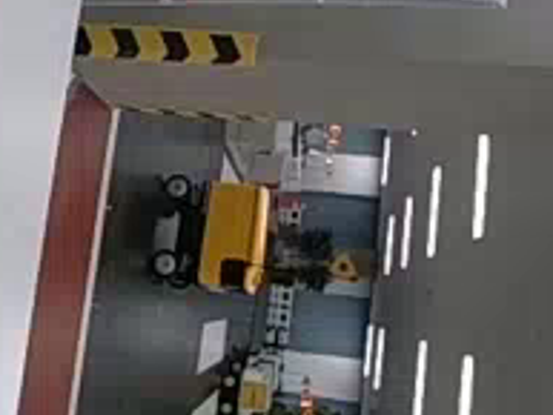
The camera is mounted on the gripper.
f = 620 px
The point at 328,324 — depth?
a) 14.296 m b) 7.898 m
a
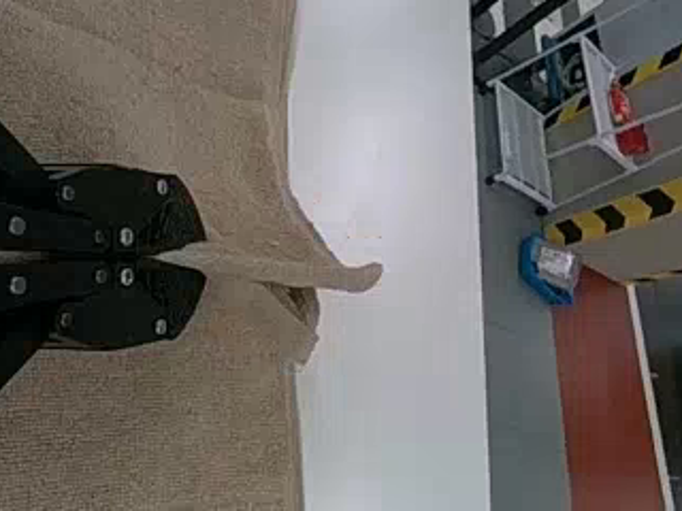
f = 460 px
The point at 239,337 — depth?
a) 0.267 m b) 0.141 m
a
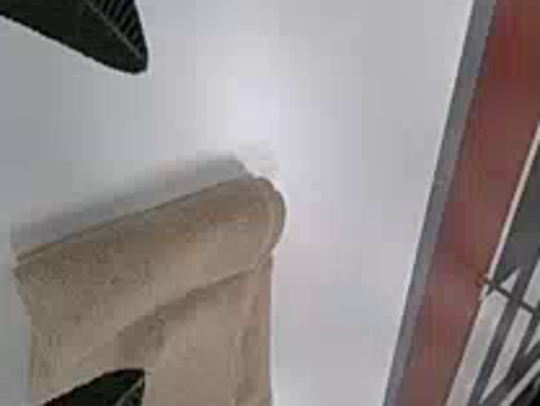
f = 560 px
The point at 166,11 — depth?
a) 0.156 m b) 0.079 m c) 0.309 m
c
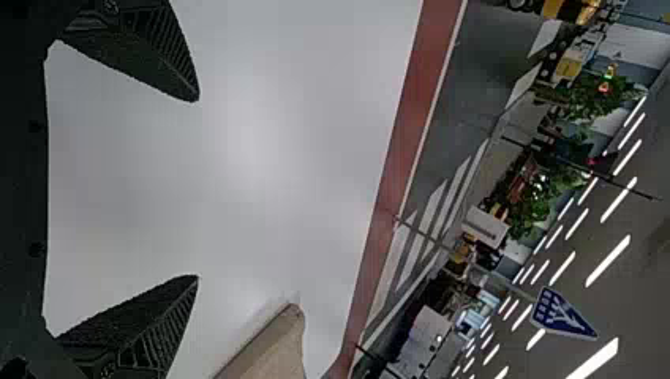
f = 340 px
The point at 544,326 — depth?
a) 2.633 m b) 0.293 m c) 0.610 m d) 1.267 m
a
